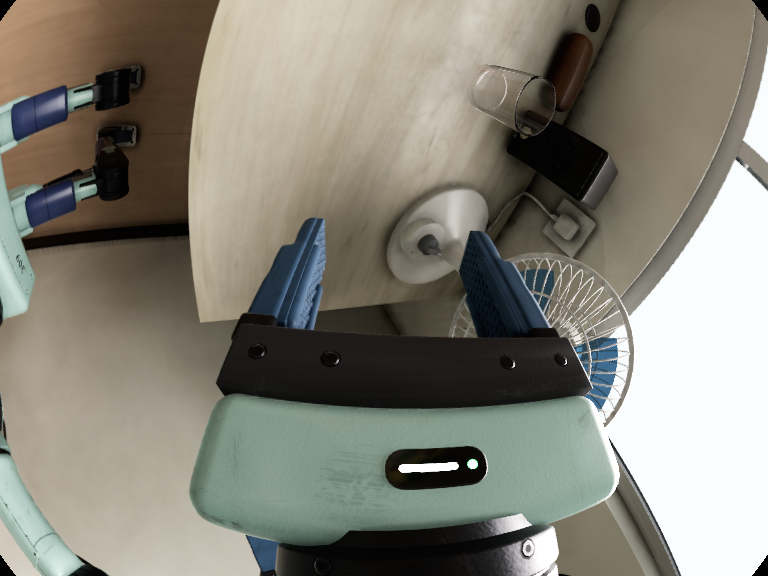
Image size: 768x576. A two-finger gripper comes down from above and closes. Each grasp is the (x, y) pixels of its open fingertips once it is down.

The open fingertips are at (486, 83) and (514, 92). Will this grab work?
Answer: Yes

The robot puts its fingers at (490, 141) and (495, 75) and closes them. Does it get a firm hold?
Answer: No

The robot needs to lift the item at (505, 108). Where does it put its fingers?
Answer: [[493, 123], [521, 63]]

